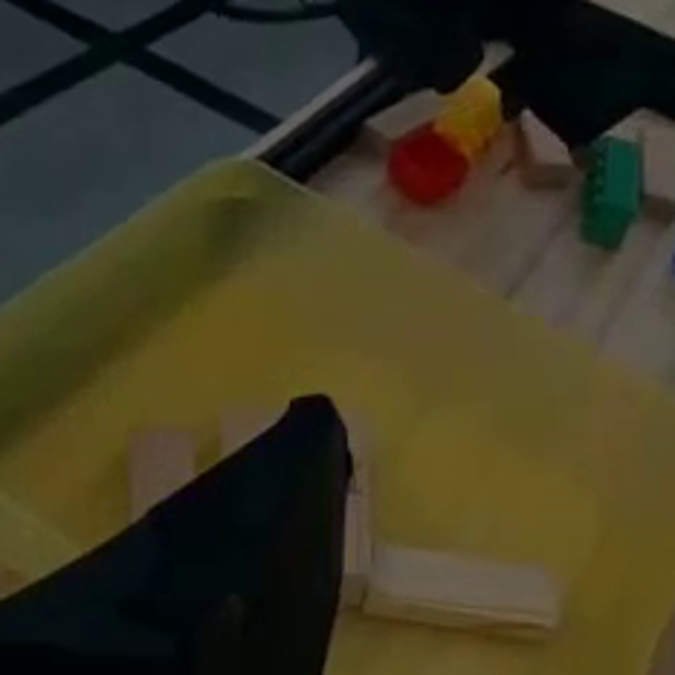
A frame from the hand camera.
Prompt: Measuring each object's horizontal distance from the right edge of the image, which is farther, the tan wooden block at (447, 589) or the green brick at (609, 198)?
Response: the tan wooden block

Prompt: Tap the green brick at (609, 198) on its left side, camera view. Does the green brick at (609, 198) end up closer or farther, relative to the tan wooden block at (447, 589)?
Response: farther

Prompt: With y measured upward from the image's bottom edge, which of the tan wooden block at (447, 589) or the green brick at (609, 198) comes first when sorting by y descending?
Response: the green brick

Prompt: If a gradient fades the image to black at its top edge, which of the green brick at (609, 198) or the tan wooden block at (447, 589) would be dimmed more?
Response: the green brick

